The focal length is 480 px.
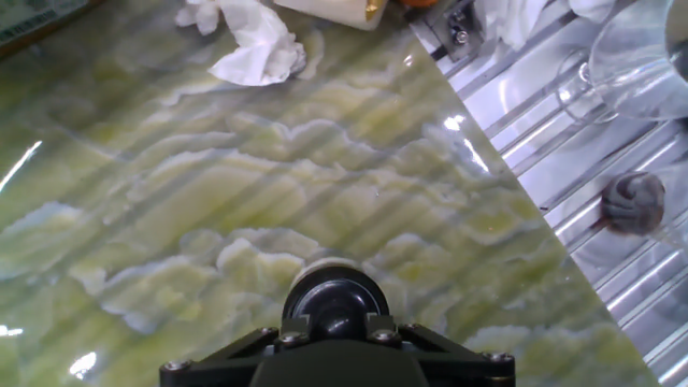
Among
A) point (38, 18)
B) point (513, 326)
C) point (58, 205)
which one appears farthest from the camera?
point (513, 326)

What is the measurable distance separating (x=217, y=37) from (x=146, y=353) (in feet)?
0.848

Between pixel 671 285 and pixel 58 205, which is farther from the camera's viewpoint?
pixel 671 285

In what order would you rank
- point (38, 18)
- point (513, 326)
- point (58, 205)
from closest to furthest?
point (38, 18)
point (58, 205)
point (513, 326)

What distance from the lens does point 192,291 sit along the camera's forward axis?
1.282 feet

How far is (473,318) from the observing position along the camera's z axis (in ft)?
1.338

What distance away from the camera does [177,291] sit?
0.390 metres

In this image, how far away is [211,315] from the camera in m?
0.392

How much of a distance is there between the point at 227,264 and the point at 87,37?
0.691 feet

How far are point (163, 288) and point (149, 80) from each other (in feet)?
0.547

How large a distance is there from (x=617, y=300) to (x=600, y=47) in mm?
215

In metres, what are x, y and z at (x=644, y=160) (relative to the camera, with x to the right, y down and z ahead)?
(0.256, -0.025, 0.421)

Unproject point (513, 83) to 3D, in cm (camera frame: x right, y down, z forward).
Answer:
(14.0, -9.0, 41.2)

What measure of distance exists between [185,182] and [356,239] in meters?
0.146

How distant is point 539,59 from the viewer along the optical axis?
16.30 inches

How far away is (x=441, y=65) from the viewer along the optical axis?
40.7cm

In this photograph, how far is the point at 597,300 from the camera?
0.417 meters

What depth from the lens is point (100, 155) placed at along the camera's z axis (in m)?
0.386

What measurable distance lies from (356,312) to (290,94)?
19.7 cm

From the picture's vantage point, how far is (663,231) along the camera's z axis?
1.384 feet

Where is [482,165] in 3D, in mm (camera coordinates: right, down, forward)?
(114, -20, 409)

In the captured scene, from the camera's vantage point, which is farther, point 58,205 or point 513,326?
point 513,326

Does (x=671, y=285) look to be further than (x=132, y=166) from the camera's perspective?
Yes
